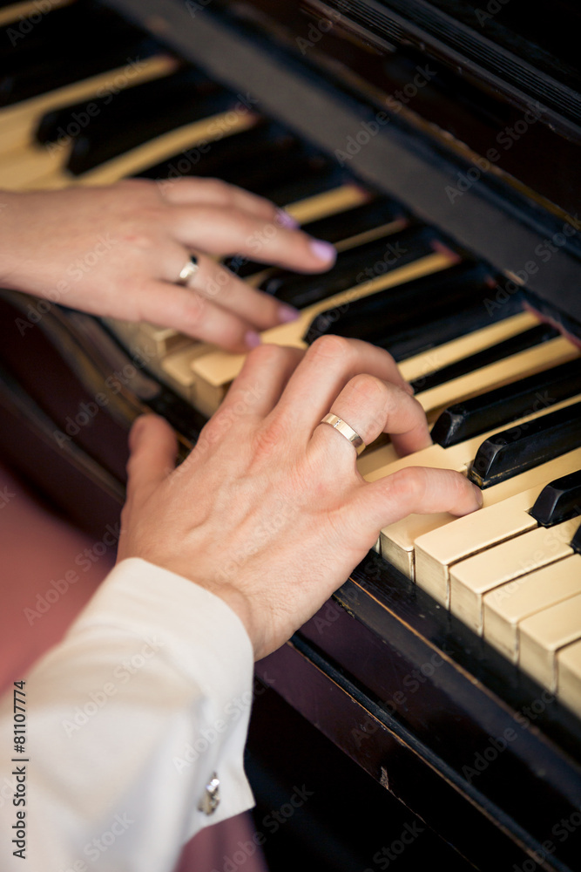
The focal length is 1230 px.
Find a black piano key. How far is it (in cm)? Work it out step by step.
Position in the image: (415, 309)
Edge pixels: (305, 336), (516, 297)
Span in the image = sqrt((516 - 305)^2 + (336 - 297)^2) = 215 px
Actual span ≈ 9.3 cm
Distance = focal length * actual span / span in the image = 1230 * 9.3 / 215 = 53.2 cm
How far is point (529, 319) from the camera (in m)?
0.533
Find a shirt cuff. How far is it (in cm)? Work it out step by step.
Position in the image: (194, 659)
Edge pixels: (134, 557), (252, 803)
Span in the image = sqrt((252 - 134)^2 + (803 - 557)^2) = 273 px
Actual span ≈ 9.7 cm
Distance = focal length * actual span / span in the image = 1230 * 9.7 / 273 = 43.7 cm
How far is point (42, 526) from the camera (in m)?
0.601
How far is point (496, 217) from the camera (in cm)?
50.6
